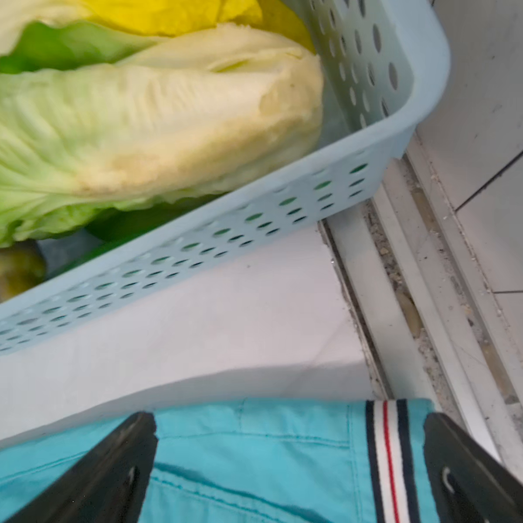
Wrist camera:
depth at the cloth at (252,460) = 6.0 inches
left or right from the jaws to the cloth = Left
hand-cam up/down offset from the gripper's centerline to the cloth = Down by 2.6 inches
